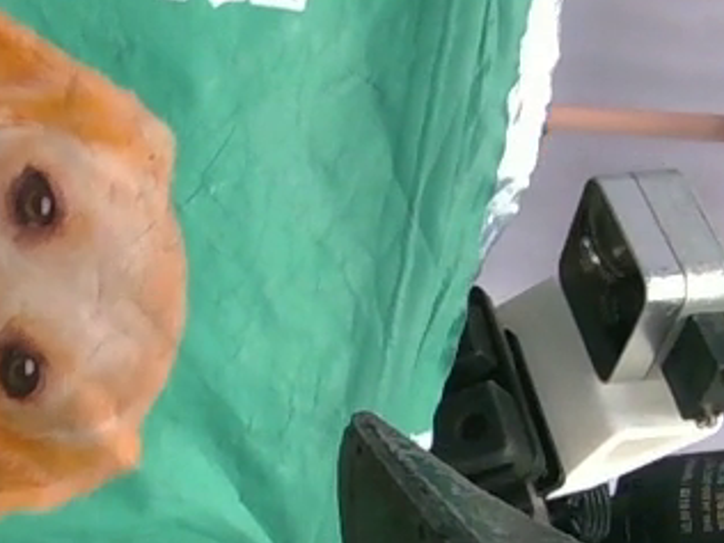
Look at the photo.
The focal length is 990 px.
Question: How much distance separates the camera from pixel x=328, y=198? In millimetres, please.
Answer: Approx. 204 millimetres.

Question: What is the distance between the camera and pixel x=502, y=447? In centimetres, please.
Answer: Approx. 26.5 centimetres.

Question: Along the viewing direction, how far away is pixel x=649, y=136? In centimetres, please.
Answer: Approx. 76.9 centimetres.

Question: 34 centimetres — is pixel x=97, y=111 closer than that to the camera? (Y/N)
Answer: Y.

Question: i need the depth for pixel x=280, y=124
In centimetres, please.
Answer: Approx. 20.2 centimetres.

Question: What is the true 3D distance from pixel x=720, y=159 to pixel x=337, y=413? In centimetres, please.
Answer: Approx. 79.8 centimetres.

